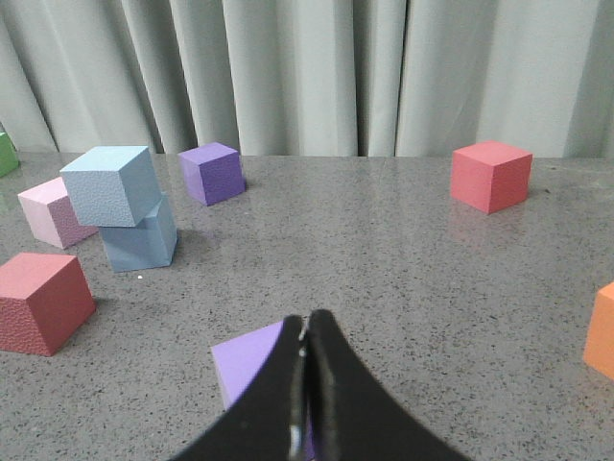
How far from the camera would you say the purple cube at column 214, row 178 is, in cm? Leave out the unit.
61.4
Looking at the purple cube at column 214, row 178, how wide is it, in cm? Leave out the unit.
7.6
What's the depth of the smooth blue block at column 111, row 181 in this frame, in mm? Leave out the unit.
433
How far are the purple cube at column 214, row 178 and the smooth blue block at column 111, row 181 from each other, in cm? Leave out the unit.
19.1
